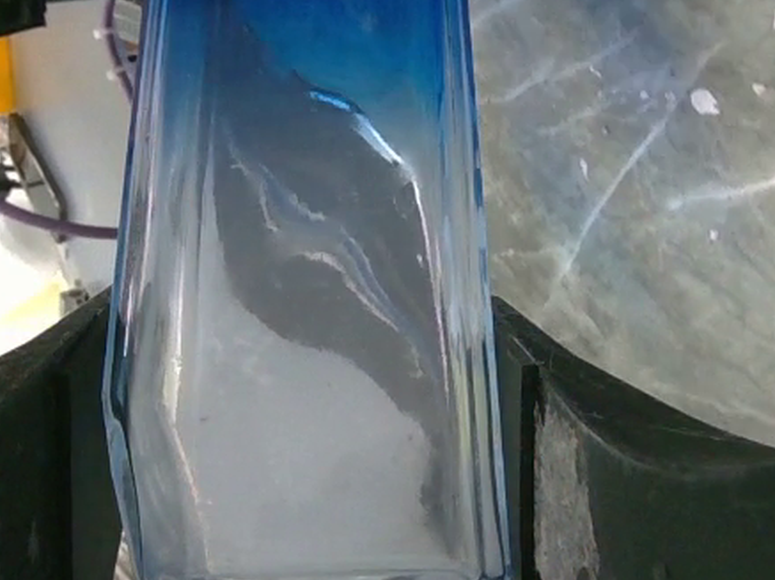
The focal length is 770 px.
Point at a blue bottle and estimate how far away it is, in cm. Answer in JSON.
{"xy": [302, 407], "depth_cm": 11.2}
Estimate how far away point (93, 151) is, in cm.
67.6
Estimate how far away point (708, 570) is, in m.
0.051
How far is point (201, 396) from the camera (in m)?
0.113
